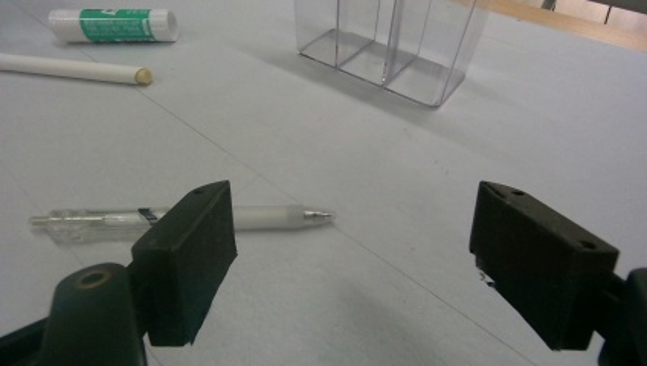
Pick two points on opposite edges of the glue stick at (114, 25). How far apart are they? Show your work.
Actual size ≈ 10.0 cm
Endpoints: (49, 25), (176, 25)
Size in the image = 176 - 49 = 127 px
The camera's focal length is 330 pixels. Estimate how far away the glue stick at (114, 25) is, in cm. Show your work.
Distance from the camera = focal length × actual size / size in the image = 330 × 10.0 / 127 = 26.0 cm
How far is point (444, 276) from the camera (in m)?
0.151
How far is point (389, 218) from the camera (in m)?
0.171
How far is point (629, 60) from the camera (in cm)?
27.5
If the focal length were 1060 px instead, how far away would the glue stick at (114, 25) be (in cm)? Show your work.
Distance from the camera = focal length × actual size / size in the image = 1060 × 10.0 / 127 = 83.5 cm
